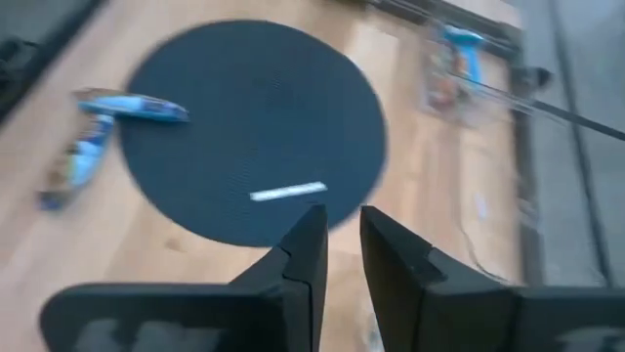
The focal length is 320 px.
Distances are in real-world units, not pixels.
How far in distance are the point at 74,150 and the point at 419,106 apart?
1.668 ft

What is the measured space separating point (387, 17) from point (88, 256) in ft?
2.085

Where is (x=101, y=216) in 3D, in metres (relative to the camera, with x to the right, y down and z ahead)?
(-0.242, 0.047, 0.358)

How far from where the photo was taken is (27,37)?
0.423m

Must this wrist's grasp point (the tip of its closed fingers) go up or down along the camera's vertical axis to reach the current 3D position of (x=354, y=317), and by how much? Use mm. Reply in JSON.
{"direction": "down", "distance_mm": 153}

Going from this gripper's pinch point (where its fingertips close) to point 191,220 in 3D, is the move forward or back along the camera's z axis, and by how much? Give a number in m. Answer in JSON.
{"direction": "forward", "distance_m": 0.271}

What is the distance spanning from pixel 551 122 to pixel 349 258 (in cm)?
219.0

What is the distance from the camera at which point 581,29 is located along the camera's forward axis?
253.3 centimetres

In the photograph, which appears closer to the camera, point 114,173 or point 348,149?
point 114,173

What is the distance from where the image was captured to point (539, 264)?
1.458 ft

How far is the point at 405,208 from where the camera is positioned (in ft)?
1.507

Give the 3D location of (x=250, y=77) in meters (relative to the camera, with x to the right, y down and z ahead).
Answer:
(-0.095, -0.152, 0.489)

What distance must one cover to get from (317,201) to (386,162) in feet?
0.431

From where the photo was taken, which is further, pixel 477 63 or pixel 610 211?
pixel 610 211

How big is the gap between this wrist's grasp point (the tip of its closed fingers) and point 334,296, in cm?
30.5

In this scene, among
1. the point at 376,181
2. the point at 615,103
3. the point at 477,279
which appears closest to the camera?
the point at 477,279

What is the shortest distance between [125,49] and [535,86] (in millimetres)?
728

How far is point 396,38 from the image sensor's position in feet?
1.999

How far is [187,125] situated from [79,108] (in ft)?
0.450

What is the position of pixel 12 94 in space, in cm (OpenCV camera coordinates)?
(-36.7, -9.9, 38.2)

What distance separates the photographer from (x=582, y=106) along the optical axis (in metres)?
2.122

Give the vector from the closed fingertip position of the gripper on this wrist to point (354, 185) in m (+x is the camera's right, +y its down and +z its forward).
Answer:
(0.052, -0.004, 0.345)

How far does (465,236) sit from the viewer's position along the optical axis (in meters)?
0.464

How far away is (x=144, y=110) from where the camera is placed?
1.298ft

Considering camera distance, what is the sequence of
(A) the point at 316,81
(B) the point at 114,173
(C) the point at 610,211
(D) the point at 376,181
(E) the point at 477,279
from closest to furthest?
1. (E) the point at 477,279
2. (B) the point at 114,173
3. (D) the point at 376,181
4. (A) the point at 316,81
5. (C) the point at 610,211

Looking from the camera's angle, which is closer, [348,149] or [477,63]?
[348,149]

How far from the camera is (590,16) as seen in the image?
8.746ft
